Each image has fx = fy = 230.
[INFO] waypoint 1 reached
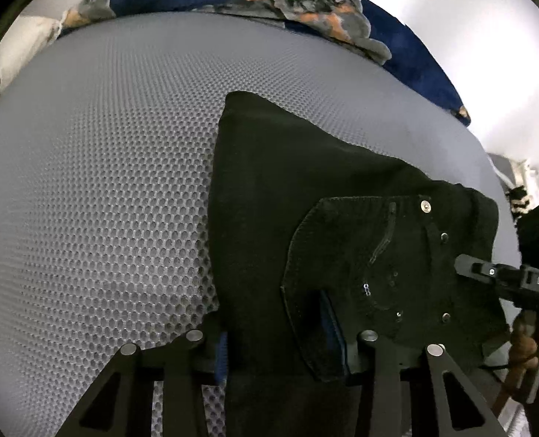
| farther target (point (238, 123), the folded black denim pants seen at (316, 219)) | point (238, 123) |
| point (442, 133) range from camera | 31 centimeters |
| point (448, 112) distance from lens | 41 centimeters |
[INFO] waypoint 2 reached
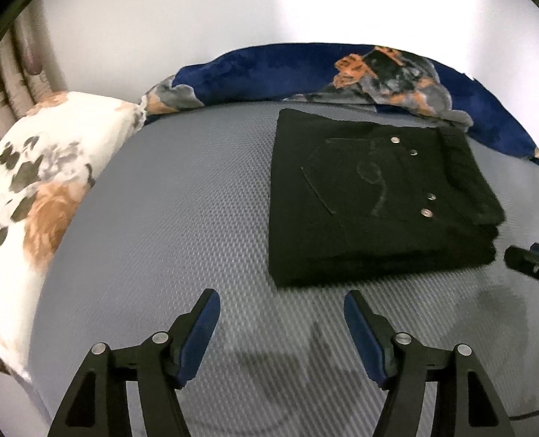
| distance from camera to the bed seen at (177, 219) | 25 centimeters |
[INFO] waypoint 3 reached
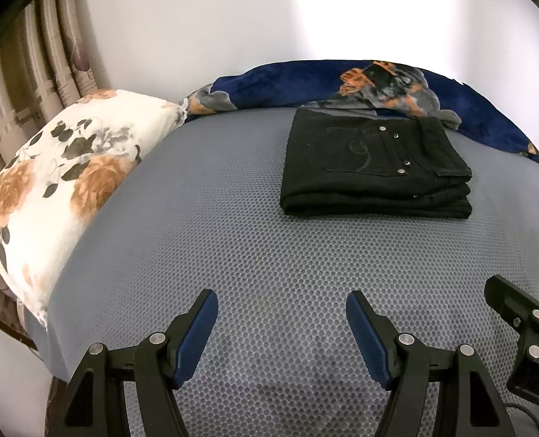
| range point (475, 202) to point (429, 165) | 11 centimeters |
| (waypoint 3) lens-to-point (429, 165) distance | 24 centimeters |
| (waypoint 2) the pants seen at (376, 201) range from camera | 20 centimeters |
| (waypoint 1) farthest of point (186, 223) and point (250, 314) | point (186, 223) |
